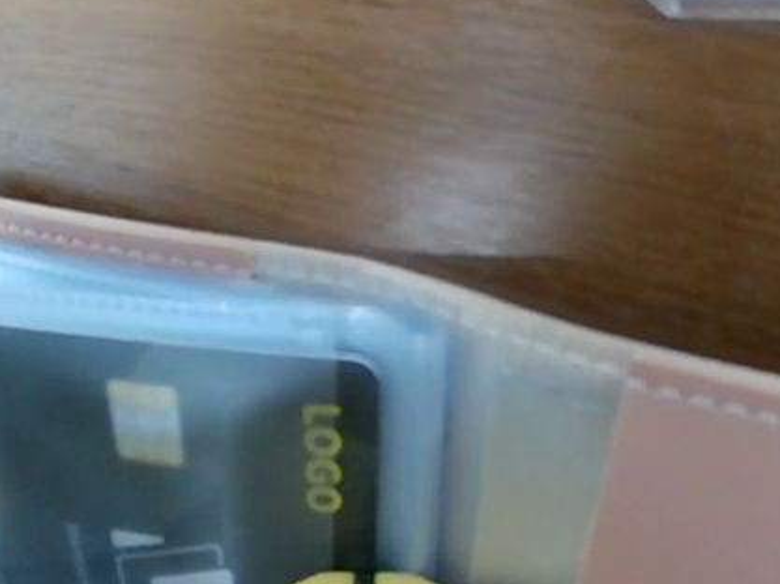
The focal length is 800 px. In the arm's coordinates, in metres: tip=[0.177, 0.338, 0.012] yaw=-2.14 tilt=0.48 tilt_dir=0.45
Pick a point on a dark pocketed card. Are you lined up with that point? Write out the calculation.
Dark pocketed card: at (161, 485)
Going straight down, the gripper lands at: (412, 575)
Error right in the picture ≈ -0.024 m
Error up in the picture ≈ 0.017 m
Picture right, in the arm's axes = (cos(yaw), sin(yaw)) = (cos(-2.14), sin(-2.14)) = (-0.539, -0.842)
Picture up, in the arm's axes = (-sin(yaw), cos(yaw)) = (0.842, -0.539)
Move = error right × picture right + error up × picture up = -0.024 × (-0.539, -0.842) + 0.017 × (0.842, -0.539) = (0.027, 0.011) m
Goal = tip + move = (0.177, 0.338) + (0.027, 0.011) = (0.204, 0.349) m
Distance to move = √(0.027² + 0.011²) = 0.029 m
Lined up (within 0.02 m)? 0.029 ≥ 0.02, so no
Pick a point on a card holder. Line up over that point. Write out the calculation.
Card holder: at (743, 534)
Going straight down, the gripper lands at: (412, 575)
Error right in the picture ≈ 0.037 m
Error up in the picture ≈ 0.027 m
Picture right, in the arm's axes = (cos(yaw), sin(yaw)) = (cos(-2.14), sin(-2.14)) = (-0.539, -0.842)
Picture up, in the arm's axes = (-sin(yaw), cos(yaw)) = (0.842, -0.539)
Move = error right × picture right + error up × picture up = 0.037 × (-0.539, -0.842) + 0.027 × (0.842, -0.539) = (0.003, -0.046) m
Goal = tip + move = (0.177, 0.338) + (0.003, -0.046) = (0.180, 0.292) m
Distance to move = √(0.003² + (-0.046)²) = 0.046 m
Lined up to begin with (within 0.02 m)? 0.046 ≥ 0.02, so no
